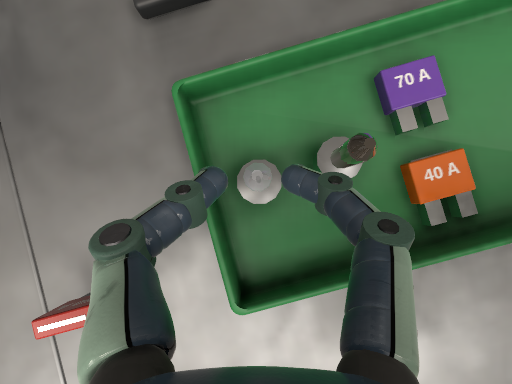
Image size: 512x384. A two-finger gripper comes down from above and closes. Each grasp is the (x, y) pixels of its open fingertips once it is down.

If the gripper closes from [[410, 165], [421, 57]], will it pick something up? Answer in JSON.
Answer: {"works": false, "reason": "blocked"}

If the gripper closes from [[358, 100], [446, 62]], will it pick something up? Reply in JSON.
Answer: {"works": true}

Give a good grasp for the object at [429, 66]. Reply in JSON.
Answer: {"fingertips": [[361, 113], [456, 85]]}

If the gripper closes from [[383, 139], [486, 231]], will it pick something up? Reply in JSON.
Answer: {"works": false, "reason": "blocked"}

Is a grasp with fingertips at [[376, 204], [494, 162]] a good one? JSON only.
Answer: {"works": true}

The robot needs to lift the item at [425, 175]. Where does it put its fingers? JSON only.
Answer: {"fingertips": [[388, 201], [484, 174]]}

